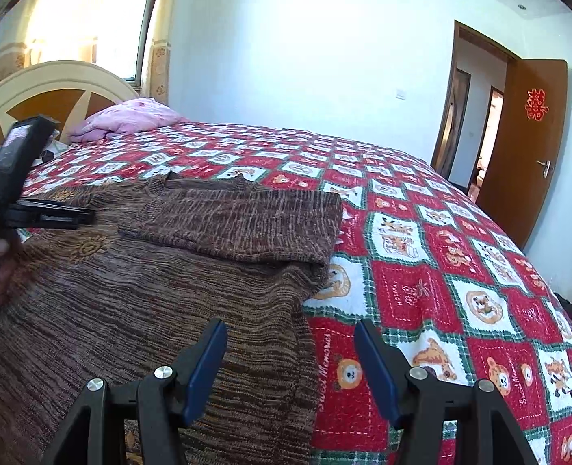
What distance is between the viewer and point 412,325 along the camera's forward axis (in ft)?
0.57

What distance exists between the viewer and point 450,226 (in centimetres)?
37.4

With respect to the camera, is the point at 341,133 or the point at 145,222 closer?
the point at 145,222

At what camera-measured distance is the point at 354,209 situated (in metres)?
0.38

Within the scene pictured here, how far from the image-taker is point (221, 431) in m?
0.09

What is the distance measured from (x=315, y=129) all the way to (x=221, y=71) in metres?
1.06

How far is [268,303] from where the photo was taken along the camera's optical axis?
0.17 meters

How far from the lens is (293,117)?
6.834 feet

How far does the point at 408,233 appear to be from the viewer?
0.32 m

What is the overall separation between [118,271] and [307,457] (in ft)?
0.68

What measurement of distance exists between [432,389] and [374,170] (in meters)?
0.66

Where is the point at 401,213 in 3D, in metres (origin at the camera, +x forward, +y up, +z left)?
(0.397, 0.037, -0.199)

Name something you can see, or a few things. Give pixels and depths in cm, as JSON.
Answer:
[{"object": "quilt", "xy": [429, 270], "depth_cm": 23.5}]

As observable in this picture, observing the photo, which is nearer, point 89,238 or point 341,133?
point 89,238

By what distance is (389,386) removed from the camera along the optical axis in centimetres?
6.3

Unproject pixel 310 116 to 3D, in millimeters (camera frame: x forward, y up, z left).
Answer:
(2059, 1038, -211)

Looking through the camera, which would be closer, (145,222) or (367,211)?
(145,222)

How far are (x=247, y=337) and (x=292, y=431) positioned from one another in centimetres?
6.8
